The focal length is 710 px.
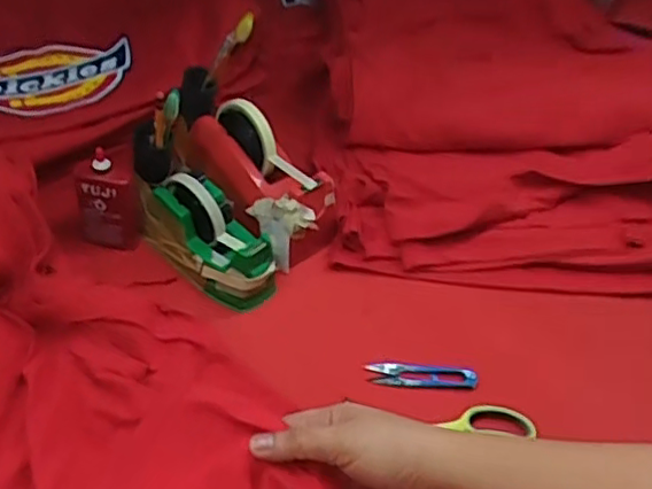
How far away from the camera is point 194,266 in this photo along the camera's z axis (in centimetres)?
71.6

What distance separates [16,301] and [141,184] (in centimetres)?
17.6

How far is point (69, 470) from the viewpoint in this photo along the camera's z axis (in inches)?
21.35

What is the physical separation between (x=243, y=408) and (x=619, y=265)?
497 millimetres

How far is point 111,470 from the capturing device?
1.769ft

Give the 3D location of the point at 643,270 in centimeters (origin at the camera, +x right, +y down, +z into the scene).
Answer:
(35.9, 2.9, 82.0)

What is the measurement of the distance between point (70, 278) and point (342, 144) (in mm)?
382

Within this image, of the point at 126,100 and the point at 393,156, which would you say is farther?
the point at 393,156

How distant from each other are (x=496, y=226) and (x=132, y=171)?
1.332 ft

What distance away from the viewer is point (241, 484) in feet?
1.623

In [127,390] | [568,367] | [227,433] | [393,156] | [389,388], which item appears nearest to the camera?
[227,433]

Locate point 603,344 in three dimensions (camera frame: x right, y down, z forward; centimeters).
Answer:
(29.1, 10.5, 75.9)

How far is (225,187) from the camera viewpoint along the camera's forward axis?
769 millimetres

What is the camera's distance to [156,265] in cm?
74.0

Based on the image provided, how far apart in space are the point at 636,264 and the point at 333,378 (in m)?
0.391

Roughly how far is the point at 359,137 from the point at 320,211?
178 mm

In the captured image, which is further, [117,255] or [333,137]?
[333,137]

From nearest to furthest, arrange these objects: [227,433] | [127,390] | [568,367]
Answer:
1. [227,433]
2. [127,390]
3. [568,367]

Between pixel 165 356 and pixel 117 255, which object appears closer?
pixel 165 356

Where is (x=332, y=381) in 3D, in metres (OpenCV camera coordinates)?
(0.006, 0.129, 0.668)

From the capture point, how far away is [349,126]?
0.885 meters

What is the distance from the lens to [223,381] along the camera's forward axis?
0.624 m

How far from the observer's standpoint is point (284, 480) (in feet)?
1.582
